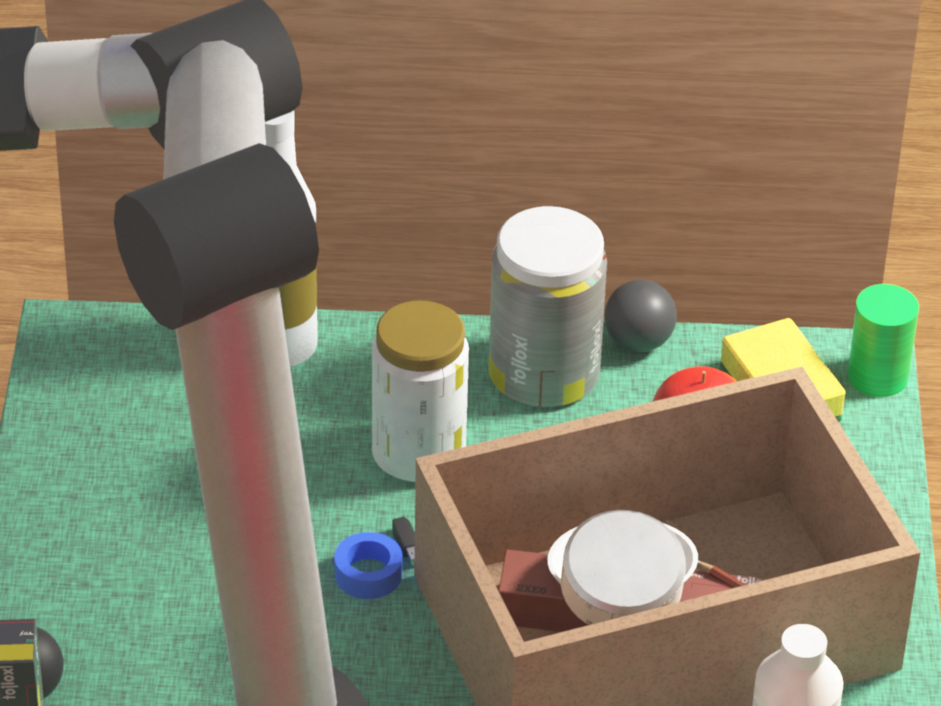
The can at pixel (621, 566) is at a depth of 7.7 ft.
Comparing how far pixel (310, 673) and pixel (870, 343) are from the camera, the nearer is pixel (310, 673).
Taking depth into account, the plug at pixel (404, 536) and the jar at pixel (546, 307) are 0.7 ft apart.
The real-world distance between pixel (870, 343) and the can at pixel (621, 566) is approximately 1.2 ft.
